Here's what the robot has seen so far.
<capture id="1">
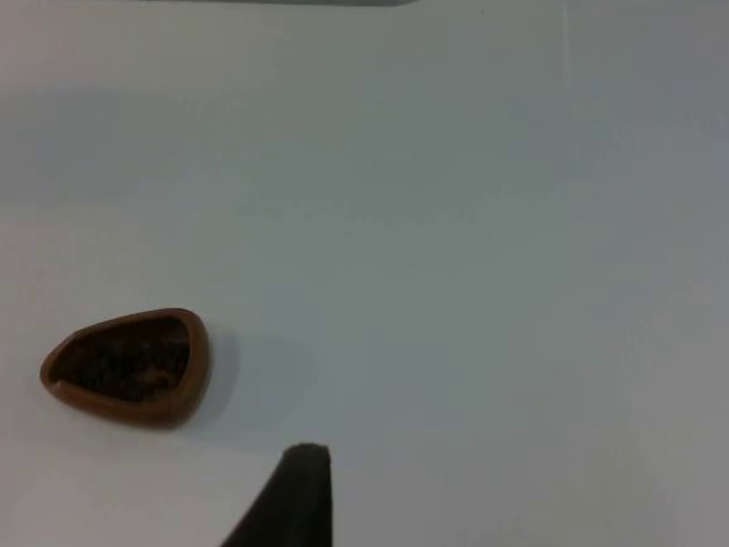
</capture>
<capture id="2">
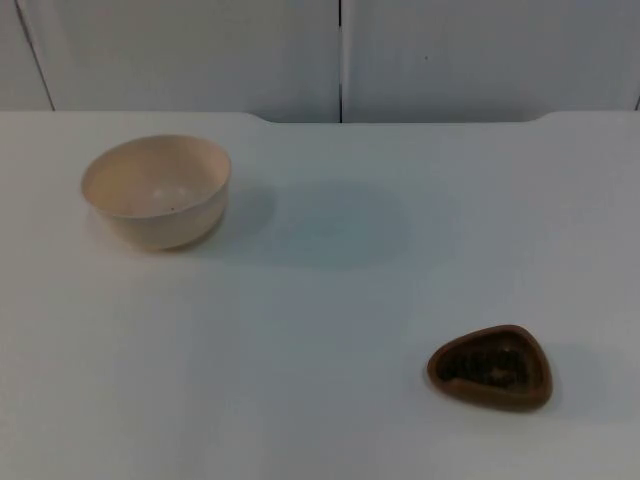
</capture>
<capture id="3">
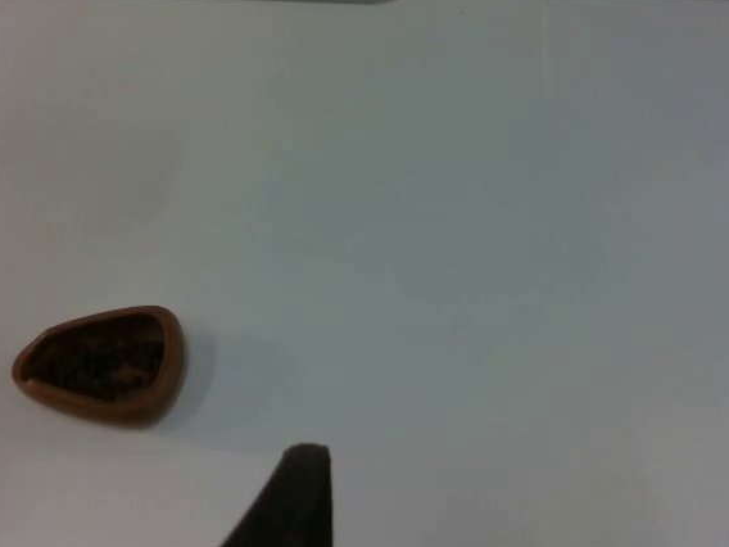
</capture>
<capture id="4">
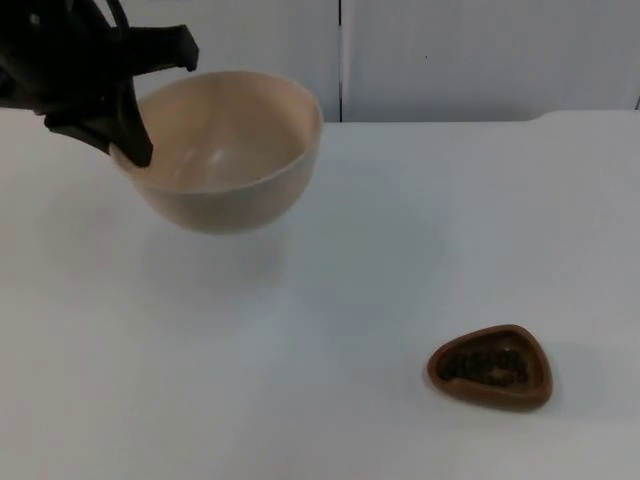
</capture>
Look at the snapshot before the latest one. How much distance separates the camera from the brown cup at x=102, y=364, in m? 0.462 metres
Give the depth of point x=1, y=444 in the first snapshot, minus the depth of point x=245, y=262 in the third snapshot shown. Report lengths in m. -0.078 metres
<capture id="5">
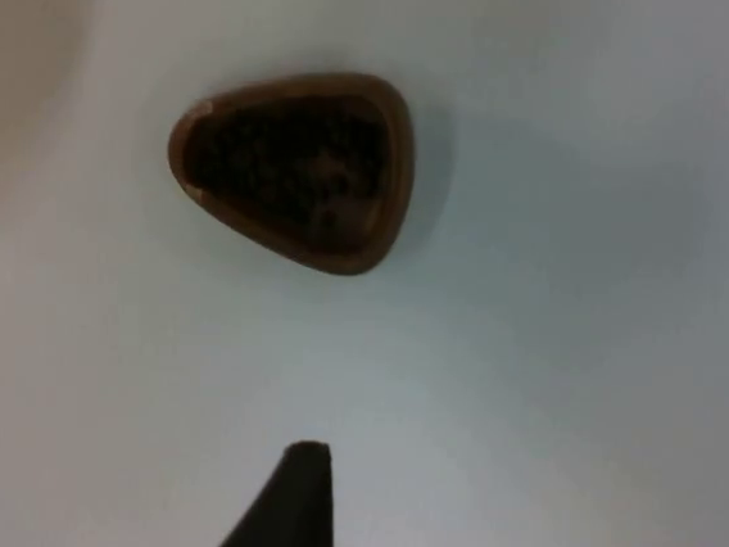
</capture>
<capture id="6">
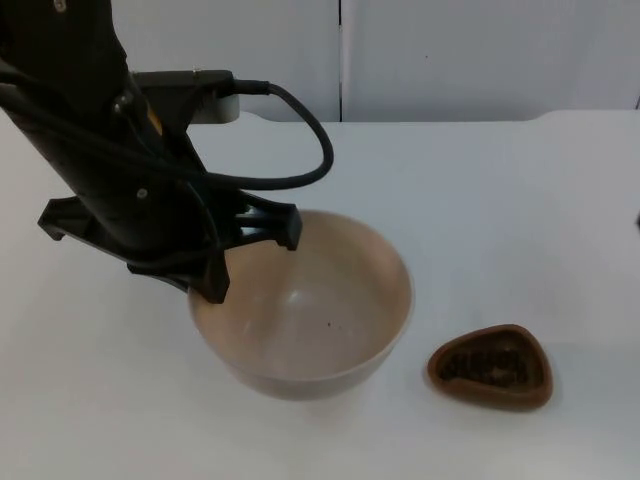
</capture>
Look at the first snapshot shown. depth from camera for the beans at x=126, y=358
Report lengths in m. 0.468 metres
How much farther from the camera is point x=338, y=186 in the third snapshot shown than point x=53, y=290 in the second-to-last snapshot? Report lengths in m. 0.236 metres
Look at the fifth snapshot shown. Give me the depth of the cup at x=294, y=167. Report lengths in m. 0.318 metres
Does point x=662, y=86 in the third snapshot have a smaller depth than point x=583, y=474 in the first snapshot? No
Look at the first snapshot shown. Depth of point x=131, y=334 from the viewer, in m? 0.467 metres
